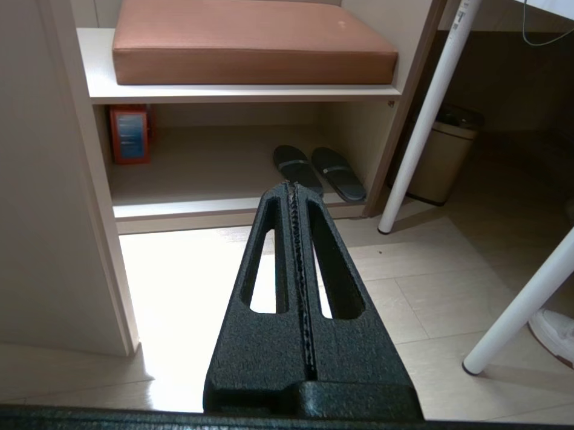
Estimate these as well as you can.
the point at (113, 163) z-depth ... 124 cm
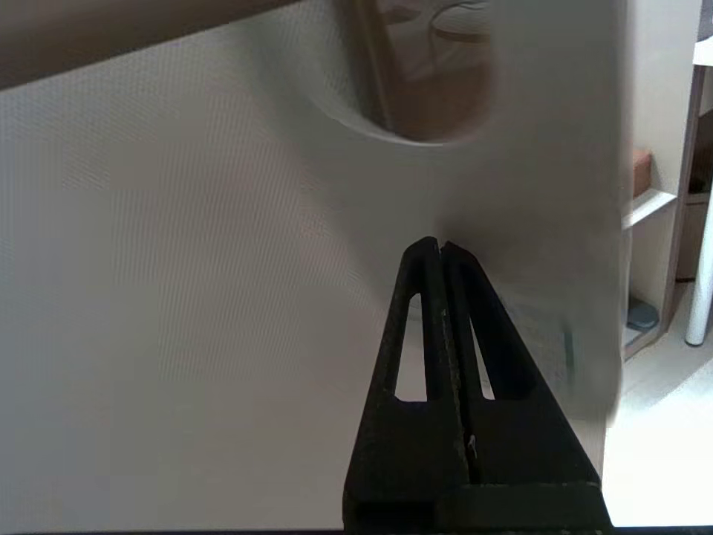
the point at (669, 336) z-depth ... 119 cm
